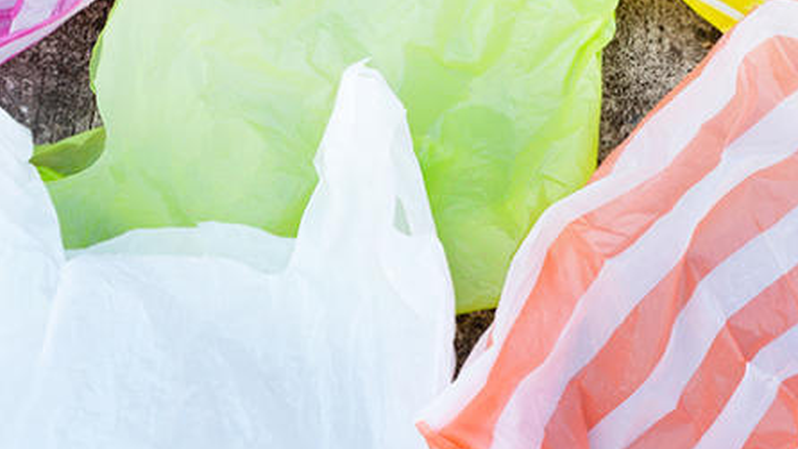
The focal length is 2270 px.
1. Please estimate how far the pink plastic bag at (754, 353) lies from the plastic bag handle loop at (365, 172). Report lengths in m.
0.2 m.
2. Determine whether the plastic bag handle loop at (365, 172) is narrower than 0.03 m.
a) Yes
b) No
b)
